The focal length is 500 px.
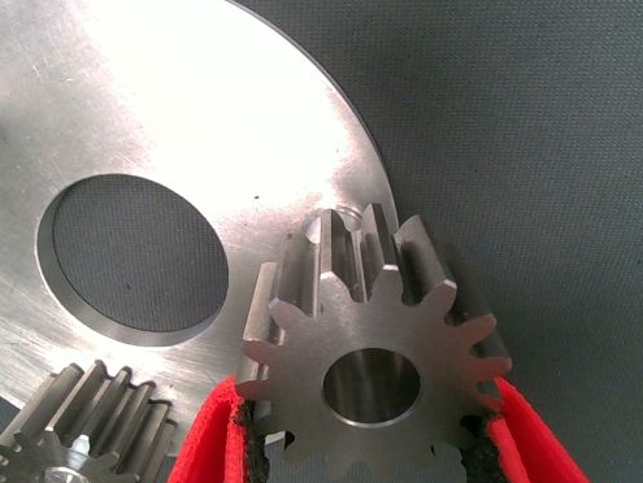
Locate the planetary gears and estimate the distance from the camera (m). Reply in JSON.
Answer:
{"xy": [369, 378], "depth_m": 0.082}

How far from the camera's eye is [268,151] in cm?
11.4

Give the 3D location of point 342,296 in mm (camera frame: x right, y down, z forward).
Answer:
(3, 8, 70)

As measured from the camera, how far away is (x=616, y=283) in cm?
13.0

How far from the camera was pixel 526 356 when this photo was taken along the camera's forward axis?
141mm

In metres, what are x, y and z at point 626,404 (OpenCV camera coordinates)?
(0.090, 0.048, 0.146)

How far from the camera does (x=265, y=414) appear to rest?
0.254ft

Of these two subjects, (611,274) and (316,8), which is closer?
(316,8)

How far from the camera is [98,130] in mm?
114

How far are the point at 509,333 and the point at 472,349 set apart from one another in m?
0.072

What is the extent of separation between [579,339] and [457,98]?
0.249 feet

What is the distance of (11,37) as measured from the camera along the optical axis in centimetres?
10.6

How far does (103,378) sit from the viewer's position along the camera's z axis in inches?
5.58

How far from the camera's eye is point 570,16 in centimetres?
10.6

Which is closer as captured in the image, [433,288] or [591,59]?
[433,288]

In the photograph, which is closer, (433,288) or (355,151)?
(433,288)

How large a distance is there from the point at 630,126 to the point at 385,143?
0.056 m

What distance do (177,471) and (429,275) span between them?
0.045 metres
